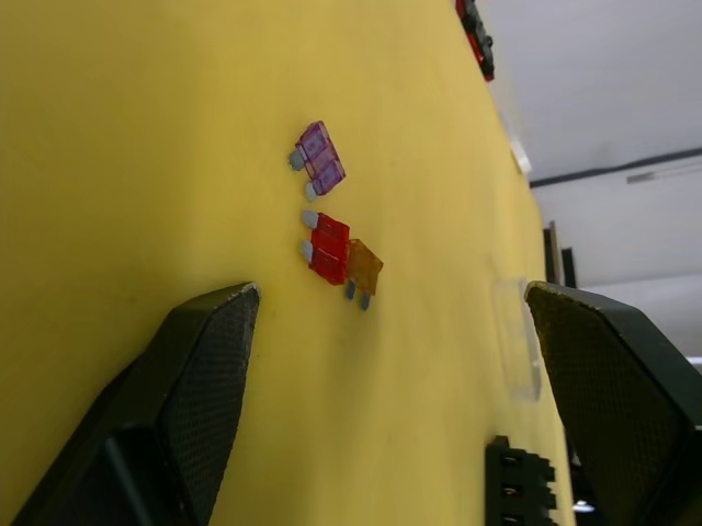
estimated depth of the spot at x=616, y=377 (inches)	2.6
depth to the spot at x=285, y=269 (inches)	4.4
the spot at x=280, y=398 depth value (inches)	4.0
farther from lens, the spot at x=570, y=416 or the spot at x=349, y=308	spot at x=349, y=308
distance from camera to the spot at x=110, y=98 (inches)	3.0
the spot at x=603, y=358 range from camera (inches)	2.7
